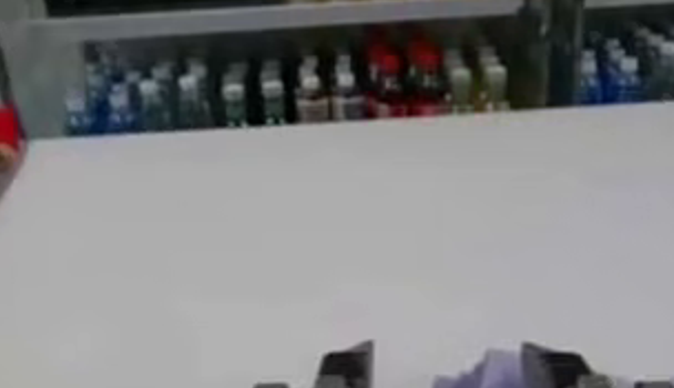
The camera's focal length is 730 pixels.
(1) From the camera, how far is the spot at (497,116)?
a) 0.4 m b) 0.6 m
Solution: b
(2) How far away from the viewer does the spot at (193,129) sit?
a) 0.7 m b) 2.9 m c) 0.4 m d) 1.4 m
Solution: d
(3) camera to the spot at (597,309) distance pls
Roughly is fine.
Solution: 0.4 m.
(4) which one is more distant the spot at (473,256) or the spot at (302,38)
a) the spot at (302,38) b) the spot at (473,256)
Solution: a
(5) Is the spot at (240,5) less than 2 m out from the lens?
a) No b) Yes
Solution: b
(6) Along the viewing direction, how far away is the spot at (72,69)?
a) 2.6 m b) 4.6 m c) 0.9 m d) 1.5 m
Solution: d
